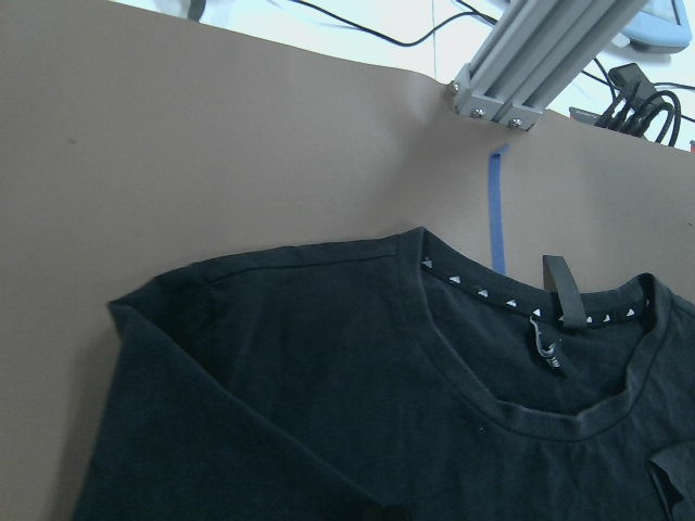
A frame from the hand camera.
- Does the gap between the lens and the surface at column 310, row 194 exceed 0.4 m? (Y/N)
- N
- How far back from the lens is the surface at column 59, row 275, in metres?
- 0.263 m
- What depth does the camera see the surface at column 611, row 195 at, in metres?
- 0.403 m
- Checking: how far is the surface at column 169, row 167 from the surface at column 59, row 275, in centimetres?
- 8.8 cm
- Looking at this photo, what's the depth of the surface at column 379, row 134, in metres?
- 0.360 m
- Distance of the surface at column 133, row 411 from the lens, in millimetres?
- 236 mm
